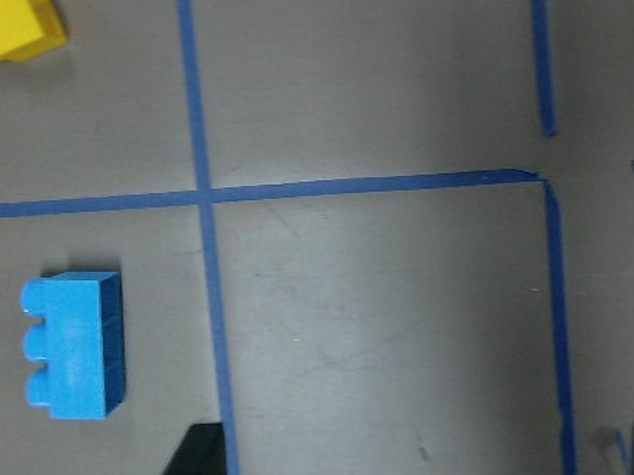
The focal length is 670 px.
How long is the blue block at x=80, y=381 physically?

10.0 centimeters

